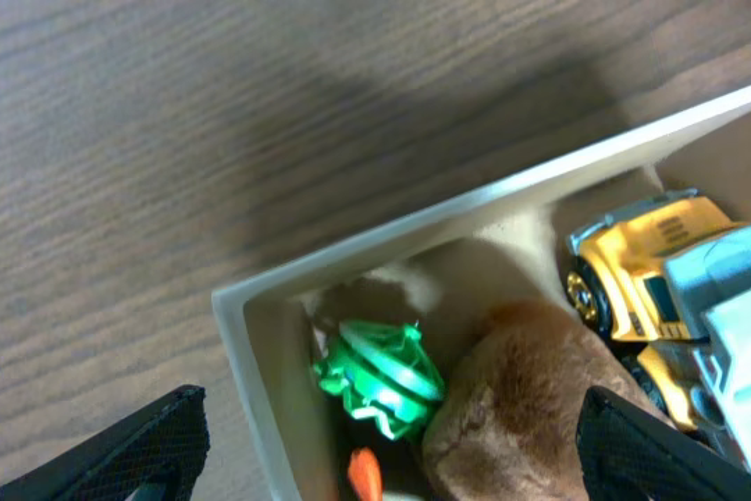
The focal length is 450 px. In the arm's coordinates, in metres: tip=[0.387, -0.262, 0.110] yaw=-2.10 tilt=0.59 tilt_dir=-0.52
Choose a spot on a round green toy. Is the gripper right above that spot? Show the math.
Round green toy: pixel (377, 370)
Spot straight below the gripper: (385, 372)
Gap right in the image ≈ -0.002 m
Gap up in the image ≈ 0.000 m
Image right, in the arm's axes = (cos(yaw), sin(yaw)) = (cos(-2.10), sin(-2.10)) = (-0.505, -0.863)
Image up, in the arm's axes = (-sin(yaw), cos(yaw)) = (0.863, -0.505)
Move = gap right × image right + gap up × image up = -0.002 × (-0.505, -0.863) + 0.000 × (0.863, -0.505) = (0.001, 0.002) m
Goal = tip + move = (0.387, -0.262) + (0.001, 0.002) = (0.388, -0.260) m
Distance to move = √(0.001² + 0.002²) = 0.002 m
Lined up (within 0.02 m)? 0.002 < 0.02, so yes
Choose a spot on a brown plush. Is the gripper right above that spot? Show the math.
Brown plush: pixel (498, 440)
Spot straight below the gripper: (385, 372)
Gap right in the image ≈ 0.034 m
Gap up in the image ≈ -0.017 m
Image right, in the arm's axes = (cos(yaw), sin(yaw)) = (cos(-2.10), sin(-2.10)) = (-0.505, -0.863)
Image up, in the arm's axes = (-sin(yaw), cos(yaw)) = (0.863, -0.505)
Move = gap right × image right + gap up × image up = 0.034 × (-0.505, -0.863) + (-0.017) × (0.863, -0.505) = (-0.032, -0.021) m
Goal = tip + move = (0.387, -0.262) + (-0.032, -0.021) = (0.355, -0.283) m
Distance to move = √((-0.032)² + (-0.021)²) = 0.038 m
Lined up (within 0.02 m)? 0.038 ≥ 0.02, so no
